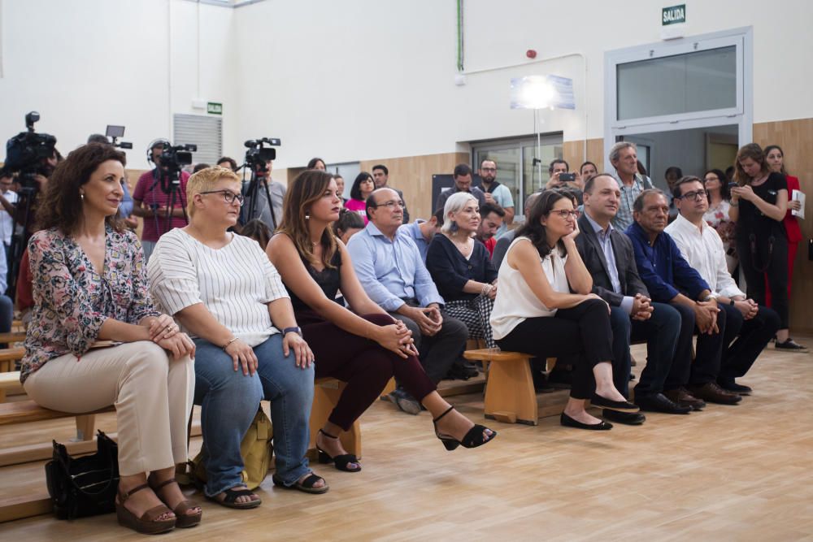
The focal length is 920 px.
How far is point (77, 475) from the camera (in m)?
2.635
